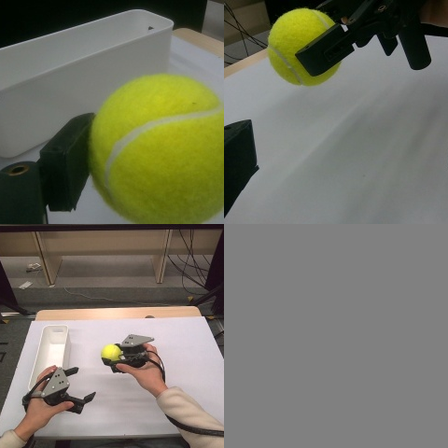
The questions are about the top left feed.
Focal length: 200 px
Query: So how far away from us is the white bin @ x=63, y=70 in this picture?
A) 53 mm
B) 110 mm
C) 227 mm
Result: C
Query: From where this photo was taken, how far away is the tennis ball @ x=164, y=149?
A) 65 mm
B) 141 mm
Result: A
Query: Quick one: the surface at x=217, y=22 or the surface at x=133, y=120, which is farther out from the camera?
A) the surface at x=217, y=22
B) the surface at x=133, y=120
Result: A
